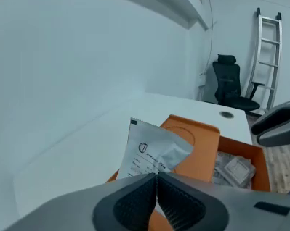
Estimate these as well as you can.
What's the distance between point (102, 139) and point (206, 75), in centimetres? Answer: Roughly 212.2 centimetres.
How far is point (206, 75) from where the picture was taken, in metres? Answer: The camera is 1.819 metres from point (206, 75).
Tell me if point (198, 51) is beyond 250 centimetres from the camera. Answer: no
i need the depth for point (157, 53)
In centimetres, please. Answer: The depth is 76.9 centimetres.
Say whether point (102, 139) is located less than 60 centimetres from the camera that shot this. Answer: yes
